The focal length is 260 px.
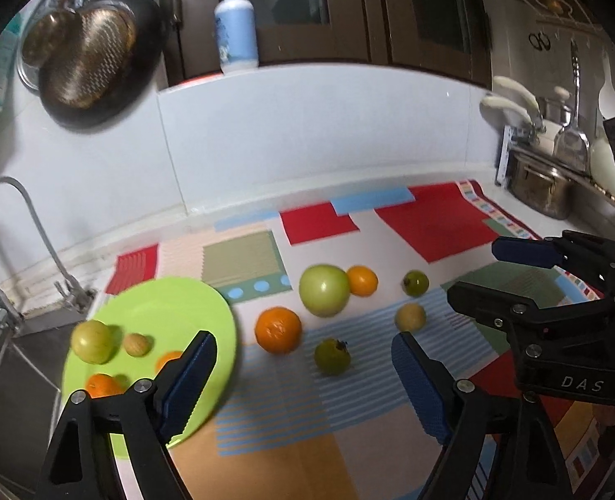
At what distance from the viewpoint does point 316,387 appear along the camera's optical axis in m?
0.184

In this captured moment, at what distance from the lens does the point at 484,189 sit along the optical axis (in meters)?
0.486

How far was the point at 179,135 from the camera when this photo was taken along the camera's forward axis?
319 millimetres

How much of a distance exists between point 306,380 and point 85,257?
452 millimetres

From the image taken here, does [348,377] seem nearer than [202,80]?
Yes

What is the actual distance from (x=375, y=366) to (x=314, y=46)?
49.4 centimetres

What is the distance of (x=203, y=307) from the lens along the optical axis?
0.246 m

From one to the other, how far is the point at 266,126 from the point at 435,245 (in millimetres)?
304

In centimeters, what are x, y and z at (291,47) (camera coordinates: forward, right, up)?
(34.4, -2.7, 35.7)

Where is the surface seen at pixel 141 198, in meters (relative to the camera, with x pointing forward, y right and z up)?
(0.346, -0.270, 0.089)

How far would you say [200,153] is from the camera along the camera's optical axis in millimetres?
345

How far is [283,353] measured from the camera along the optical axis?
0.672 ft

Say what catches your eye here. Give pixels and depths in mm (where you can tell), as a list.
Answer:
- lime green plate (174, 303): 261 mm
- small tan fruit (136, 345): 199 mm
- big green tomato (324, 290): 223 mm
- green fruit (92, 341): 178 mm
- steel pot (543, 187)

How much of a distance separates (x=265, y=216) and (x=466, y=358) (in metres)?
0.343

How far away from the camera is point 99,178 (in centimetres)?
30.0

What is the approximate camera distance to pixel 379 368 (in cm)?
19.2

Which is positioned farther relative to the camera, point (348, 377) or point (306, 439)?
point (348, 377)

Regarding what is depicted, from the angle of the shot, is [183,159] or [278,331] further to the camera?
[183,159]
